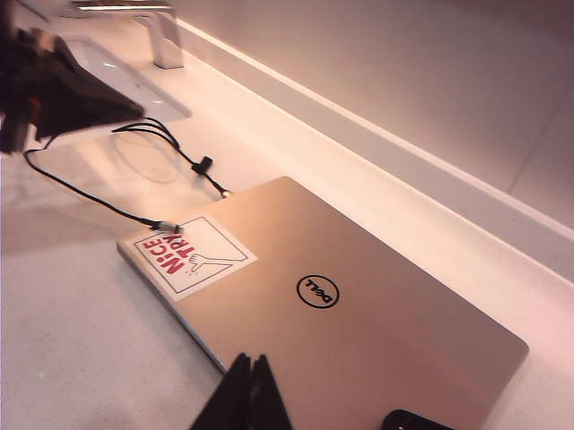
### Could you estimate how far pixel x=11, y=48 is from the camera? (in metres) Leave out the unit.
0.306

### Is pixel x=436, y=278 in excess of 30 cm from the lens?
yes

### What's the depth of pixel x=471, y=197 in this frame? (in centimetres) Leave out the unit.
53.8

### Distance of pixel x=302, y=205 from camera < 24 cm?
no

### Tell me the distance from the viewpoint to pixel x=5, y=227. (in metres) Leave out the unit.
0.409

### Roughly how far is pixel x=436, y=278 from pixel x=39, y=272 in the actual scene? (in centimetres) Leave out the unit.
39.8

